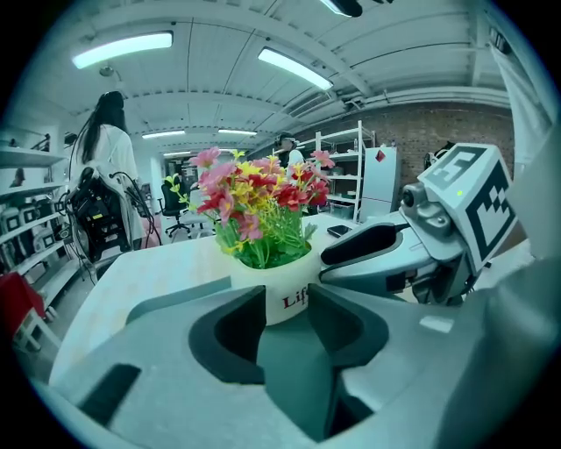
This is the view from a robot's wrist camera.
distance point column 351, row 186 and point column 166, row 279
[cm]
Estimated: 326.3 cm.
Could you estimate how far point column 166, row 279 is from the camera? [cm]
Point column 166, row 279 sits about 19.4 cm away.
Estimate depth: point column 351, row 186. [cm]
277.0 cm, roughly.
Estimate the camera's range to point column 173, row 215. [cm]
Looks like 221.0 cm.
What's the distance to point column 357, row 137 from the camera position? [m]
It's 2.116 m away.
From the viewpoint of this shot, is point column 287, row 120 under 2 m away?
no
